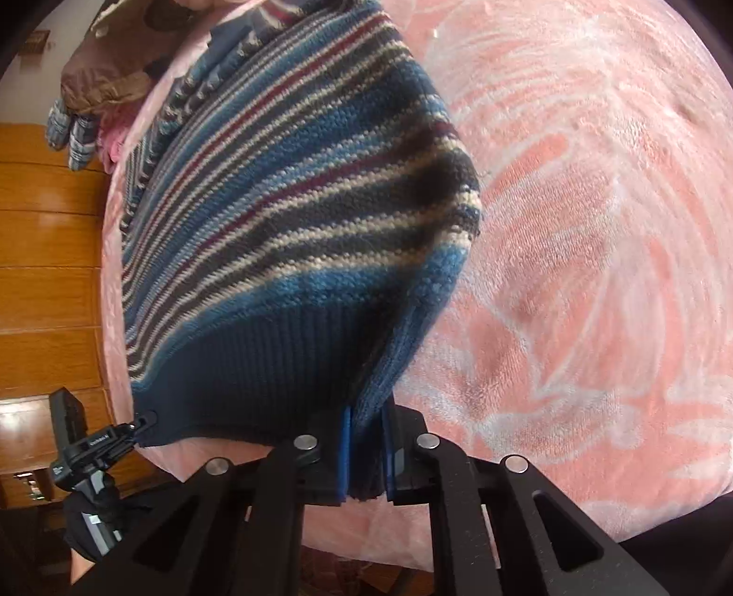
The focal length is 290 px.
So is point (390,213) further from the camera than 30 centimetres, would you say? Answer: no
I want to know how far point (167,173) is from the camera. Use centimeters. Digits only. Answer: 27.6
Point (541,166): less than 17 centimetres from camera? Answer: yes
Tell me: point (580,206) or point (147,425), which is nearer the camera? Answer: point (580,206)
